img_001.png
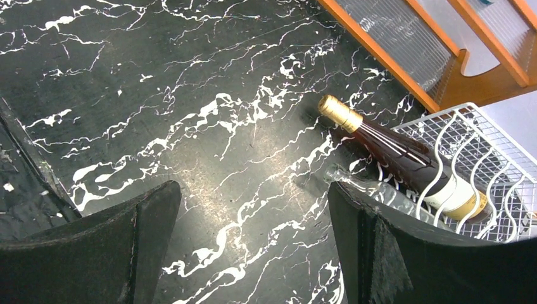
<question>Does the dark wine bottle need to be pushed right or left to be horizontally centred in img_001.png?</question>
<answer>left</answer>
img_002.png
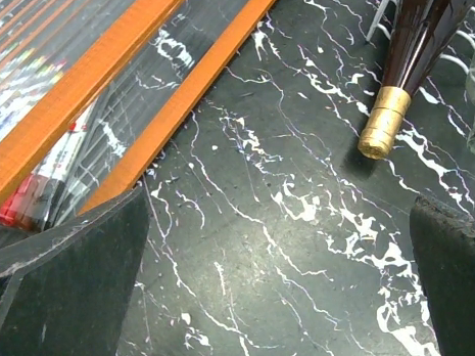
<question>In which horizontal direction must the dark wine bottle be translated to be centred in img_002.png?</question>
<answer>left</answer>
